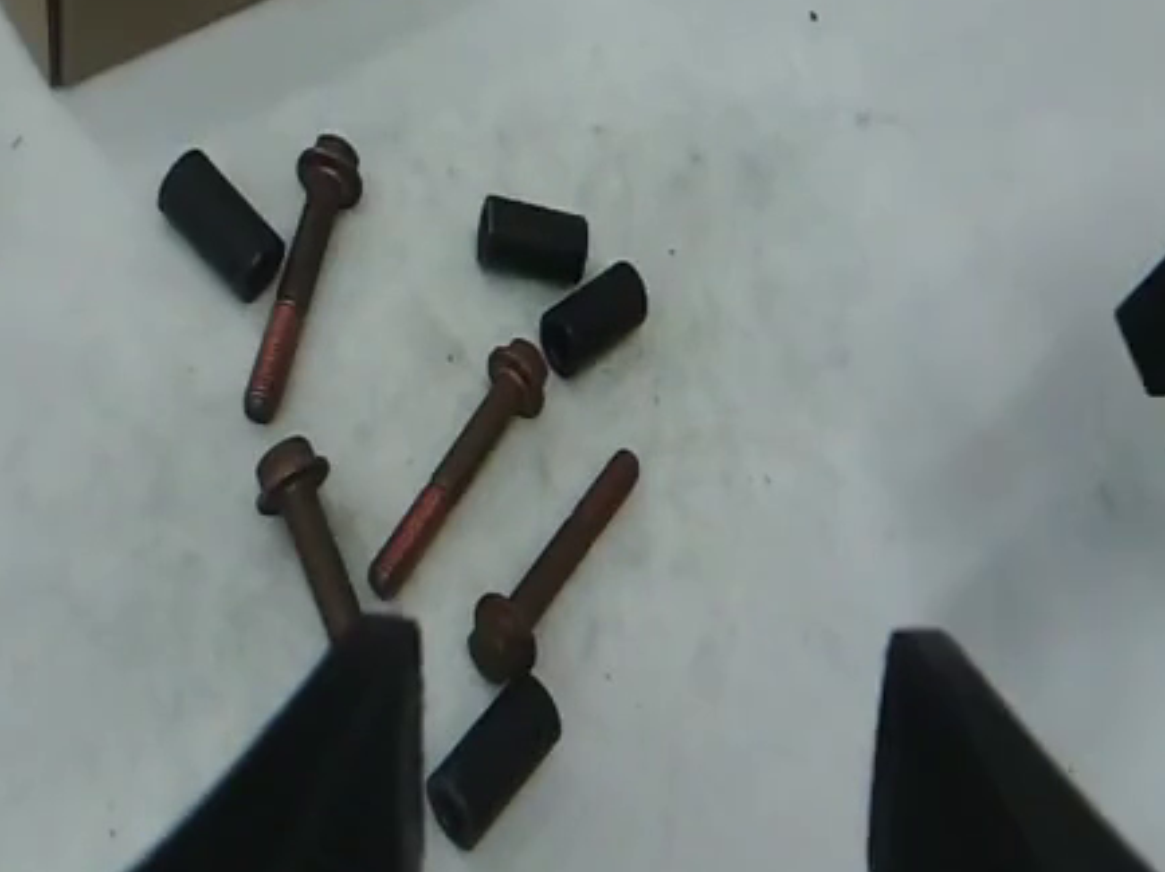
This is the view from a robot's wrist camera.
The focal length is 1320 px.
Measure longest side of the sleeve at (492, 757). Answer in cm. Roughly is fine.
3 cm
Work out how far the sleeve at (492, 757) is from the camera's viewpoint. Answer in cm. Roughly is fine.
28 cm
